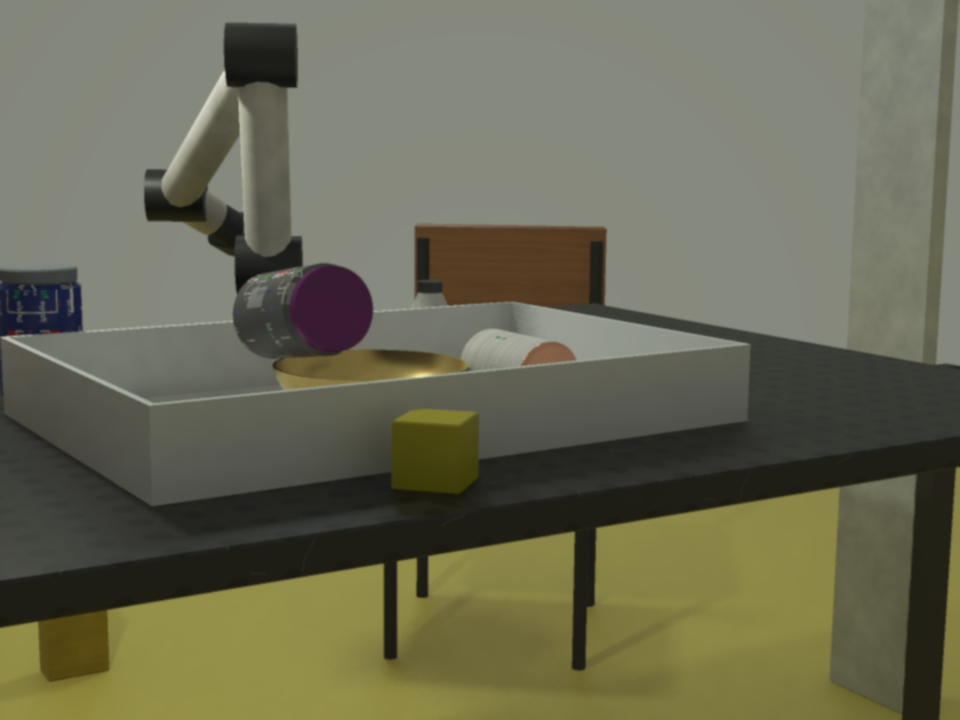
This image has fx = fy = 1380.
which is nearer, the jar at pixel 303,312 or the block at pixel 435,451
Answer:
block
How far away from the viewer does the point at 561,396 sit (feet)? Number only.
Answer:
4.0
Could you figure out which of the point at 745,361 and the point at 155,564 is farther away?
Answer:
point at 745,361
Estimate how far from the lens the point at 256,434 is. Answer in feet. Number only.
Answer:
3.4
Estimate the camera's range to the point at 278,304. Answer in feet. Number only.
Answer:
4.1
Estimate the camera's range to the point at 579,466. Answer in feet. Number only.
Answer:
3.7
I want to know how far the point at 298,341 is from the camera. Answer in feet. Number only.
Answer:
4.1
